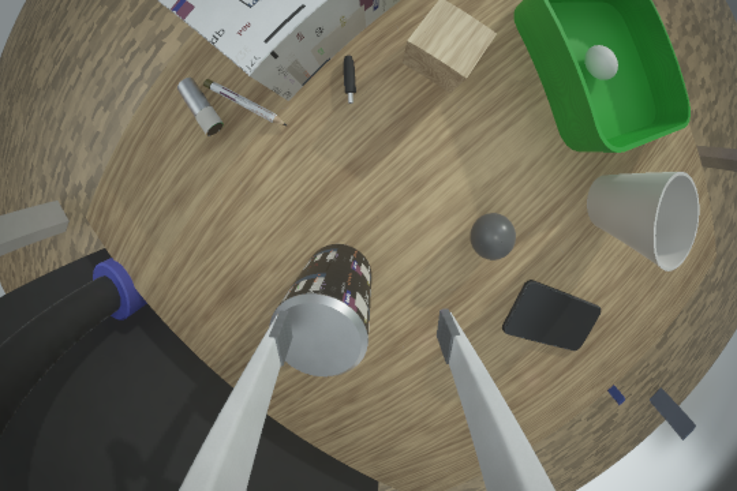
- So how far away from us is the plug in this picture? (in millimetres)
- 232 mm.
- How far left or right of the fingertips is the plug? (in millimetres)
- 12 mm left.
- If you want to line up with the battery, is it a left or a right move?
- Left.
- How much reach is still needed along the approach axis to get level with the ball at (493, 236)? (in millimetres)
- 81 mm.
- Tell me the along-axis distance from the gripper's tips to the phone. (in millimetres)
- 102 mm.
